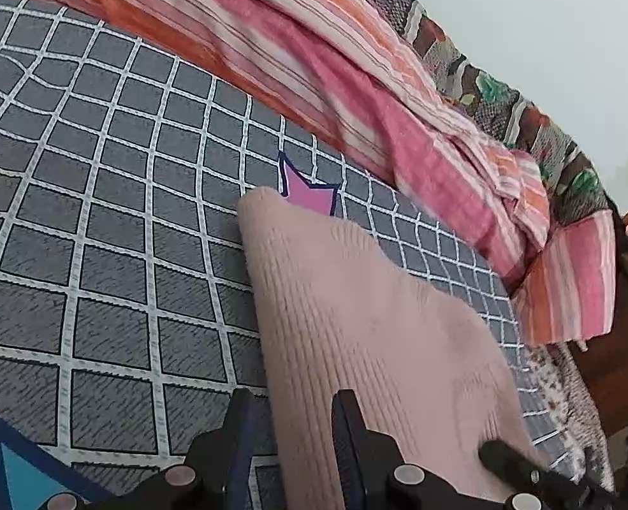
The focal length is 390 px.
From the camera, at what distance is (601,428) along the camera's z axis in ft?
1.810

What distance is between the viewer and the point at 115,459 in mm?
122

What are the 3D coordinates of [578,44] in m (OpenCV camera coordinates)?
(0.614, -0.509, 0.661)

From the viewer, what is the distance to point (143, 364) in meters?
0.158

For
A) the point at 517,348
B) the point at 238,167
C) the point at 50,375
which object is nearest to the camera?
the point at 50,375

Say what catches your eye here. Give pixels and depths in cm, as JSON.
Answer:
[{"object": "pink knit garment", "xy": [363, 343], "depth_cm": 18.9}, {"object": "bed", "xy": [44, 254], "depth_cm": 16.0}]

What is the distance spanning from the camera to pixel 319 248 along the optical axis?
24.9 cm

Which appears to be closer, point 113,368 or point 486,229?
point 113,368

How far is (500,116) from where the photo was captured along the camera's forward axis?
2.076ft

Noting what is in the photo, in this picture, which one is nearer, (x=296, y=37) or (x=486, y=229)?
(x=296, y=37)

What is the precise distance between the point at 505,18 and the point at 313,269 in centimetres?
71.6

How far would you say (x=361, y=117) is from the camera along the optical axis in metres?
0.465

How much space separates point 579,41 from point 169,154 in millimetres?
923

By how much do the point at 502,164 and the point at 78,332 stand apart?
63.9 cm

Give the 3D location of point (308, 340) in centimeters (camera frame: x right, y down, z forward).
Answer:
(-0.2, 3.9, 17.7)

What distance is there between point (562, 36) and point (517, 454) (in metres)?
0.870

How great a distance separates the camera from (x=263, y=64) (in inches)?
15.94

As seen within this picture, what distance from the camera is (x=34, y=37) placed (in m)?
0.238
